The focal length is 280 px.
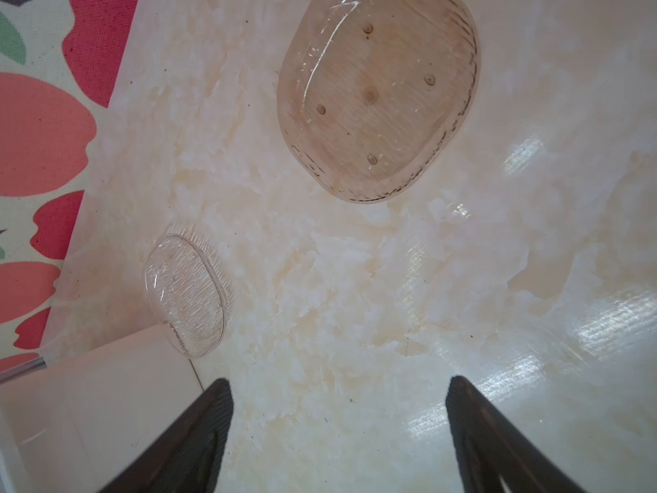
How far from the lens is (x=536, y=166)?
0.565 ft

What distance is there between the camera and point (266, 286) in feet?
1.018

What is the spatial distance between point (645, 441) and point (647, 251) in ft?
0.384

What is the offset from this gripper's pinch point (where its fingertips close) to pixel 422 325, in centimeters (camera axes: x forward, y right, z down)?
(13.5, 7.7, 1.5)

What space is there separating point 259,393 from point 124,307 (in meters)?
0.298

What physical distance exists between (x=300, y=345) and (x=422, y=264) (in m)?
0.159

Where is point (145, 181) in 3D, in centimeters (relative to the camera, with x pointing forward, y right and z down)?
(38.4, -25.0, -8.4)

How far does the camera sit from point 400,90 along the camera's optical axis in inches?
7.96

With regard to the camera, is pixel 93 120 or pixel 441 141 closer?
pixel 441 141

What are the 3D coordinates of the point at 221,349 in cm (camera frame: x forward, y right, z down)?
(37.1, -13.9, 12.5)

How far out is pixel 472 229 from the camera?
198 mm

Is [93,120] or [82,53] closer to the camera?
[82,53]

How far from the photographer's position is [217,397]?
0.087 metres

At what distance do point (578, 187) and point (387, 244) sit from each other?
0.129m

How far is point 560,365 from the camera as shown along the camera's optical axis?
188 millimetres

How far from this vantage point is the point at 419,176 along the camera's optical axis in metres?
0.208

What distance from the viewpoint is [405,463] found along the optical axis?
0.872ft

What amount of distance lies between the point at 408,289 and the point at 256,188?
0.590ft

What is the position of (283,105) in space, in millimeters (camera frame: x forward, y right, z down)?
(254, -42, -124)

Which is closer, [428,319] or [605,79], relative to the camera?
[605,79]

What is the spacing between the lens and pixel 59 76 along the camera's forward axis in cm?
35.5

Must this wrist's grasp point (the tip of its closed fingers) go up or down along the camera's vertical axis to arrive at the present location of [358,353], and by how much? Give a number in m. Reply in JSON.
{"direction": "down", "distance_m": 0.049}

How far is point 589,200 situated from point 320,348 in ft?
0.804

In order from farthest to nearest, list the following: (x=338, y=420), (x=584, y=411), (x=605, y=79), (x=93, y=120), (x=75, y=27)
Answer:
(x=93, y=120), (x=75, y=27), (x=338, y=420), (x=584, y=411), (x=605, y=79)

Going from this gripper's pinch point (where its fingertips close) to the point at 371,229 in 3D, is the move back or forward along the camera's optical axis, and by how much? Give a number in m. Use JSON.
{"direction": "forward", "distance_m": 0.140}

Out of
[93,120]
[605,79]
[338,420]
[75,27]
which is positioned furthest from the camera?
[93,120]

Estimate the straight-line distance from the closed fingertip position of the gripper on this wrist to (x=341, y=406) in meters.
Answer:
0.223
